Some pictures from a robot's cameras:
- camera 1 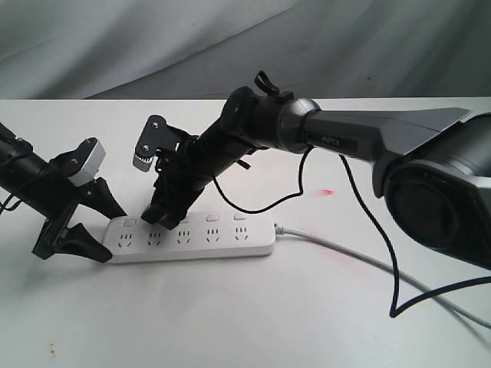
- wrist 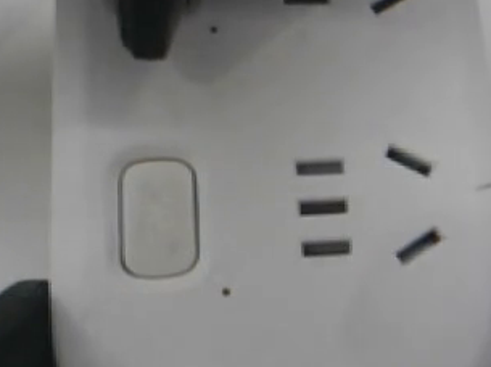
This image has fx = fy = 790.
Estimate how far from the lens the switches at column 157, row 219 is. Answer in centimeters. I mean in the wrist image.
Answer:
I'd estimate 12.0 cm.
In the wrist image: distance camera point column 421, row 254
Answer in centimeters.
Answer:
I'd estimate 12.0 cm.
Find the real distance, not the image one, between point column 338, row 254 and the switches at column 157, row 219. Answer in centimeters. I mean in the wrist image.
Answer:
Approximately 2.8 cm.
